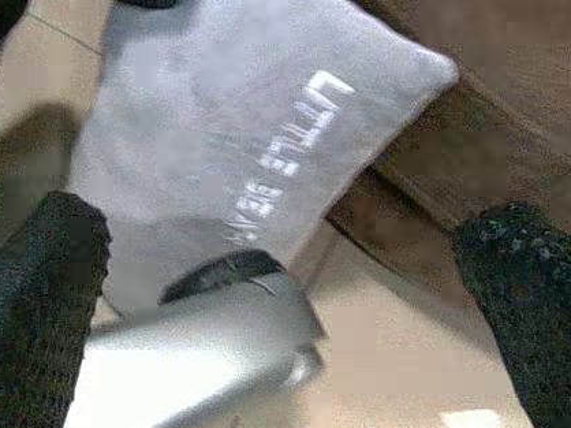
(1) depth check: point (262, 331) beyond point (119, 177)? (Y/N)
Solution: N
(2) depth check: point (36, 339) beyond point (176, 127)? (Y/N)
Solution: N
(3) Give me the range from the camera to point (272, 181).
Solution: roughly 40 cm
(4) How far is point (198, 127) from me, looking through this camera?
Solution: roughly 40 cm
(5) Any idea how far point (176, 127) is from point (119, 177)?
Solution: roughly 8 cm
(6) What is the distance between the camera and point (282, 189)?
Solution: roughly 40 cm
